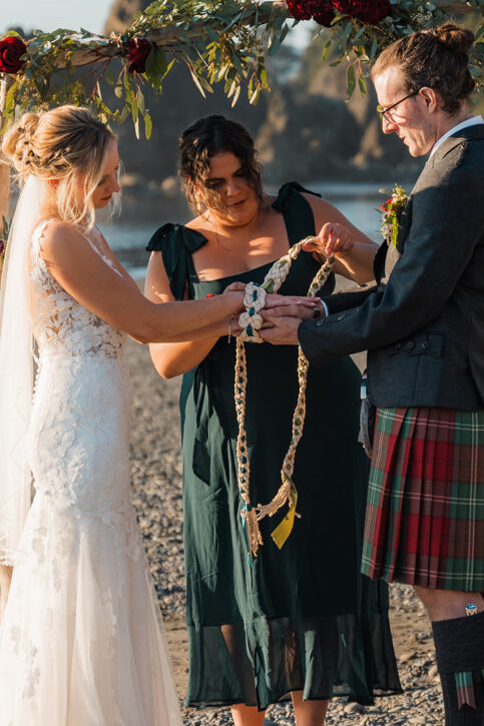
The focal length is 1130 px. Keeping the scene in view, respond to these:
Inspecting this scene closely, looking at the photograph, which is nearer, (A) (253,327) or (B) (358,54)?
(A) (253,327)

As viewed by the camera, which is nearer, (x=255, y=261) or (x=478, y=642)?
(x=478, y=642)

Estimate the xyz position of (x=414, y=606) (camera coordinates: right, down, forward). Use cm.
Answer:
(101, 142, 660)

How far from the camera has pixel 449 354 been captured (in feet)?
11.4

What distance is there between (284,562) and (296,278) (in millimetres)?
1041

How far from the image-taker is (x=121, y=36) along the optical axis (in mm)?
4574

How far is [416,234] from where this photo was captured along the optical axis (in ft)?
11.3

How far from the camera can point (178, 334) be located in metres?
3.99

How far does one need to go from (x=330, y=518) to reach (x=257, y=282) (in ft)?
2.97

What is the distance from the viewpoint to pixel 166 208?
56501 mm

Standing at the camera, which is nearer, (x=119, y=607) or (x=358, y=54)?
(x=119, y=607)

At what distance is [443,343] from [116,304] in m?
1.11

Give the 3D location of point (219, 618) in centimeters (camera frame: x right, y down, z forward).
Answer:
(-8, 96, 422)

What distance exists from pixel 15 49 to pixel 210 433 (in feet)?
5.54

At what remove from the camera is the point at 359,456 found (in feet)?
13.9

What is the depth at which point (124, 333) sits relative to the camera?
13.3 ft

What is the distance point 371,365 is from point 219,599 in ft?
3.77

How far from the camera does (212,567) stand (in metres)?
4.22

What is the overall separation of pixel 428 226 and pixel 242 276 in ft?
3.20

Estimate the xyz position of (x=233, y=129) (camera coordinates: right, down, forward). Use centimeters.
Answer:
(-3, -85, 413)

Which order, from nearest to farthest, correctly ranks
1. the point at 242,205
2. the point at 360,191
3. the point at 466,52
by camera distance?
1. the point at 466,52
2. the point at 242,205
3. the point at 360,191

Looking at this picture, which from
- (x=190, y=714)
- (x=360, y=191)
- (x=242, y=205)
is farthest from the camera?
(x=360, y=191)

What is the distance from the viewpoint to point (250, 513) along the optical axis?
4.04 meters
